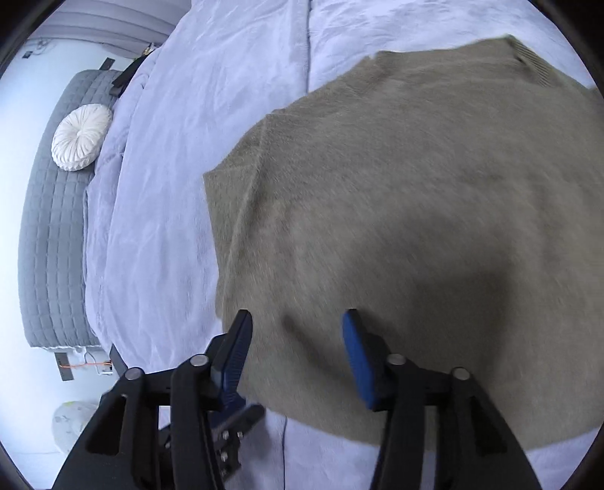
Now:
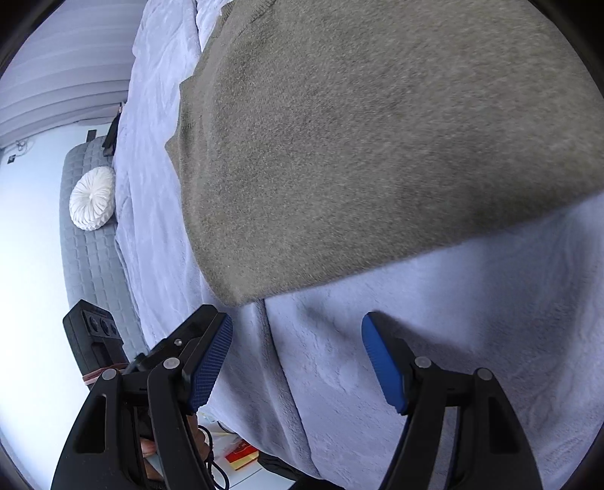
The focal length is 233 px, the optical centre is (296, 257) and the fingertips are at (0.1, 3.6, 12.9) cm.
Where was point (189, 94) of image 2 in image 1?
[279, 144]
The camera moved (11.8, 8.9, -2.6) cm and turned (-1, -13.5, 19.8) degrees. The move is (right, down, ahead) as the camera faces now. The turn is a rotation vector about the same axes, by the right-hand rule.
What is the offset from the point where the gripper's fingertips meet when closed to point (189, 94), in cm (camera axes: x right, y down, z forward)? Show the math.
Same point in image 1: (279, 144)
Lens distortion: too large to triangulate
Depth by eye ≈ 17.9 cm
Right of the camera ≈ -11.1 cm
Down from the camera ≈ -16.9 cm
From the fingertips = (right, down, depth) − fingertips = (-11.1, -16.9, 17.9) − (0.1, 3.6, 12.9) = (-11.2, -20.5, 5.0) cm
Between the fingers? no
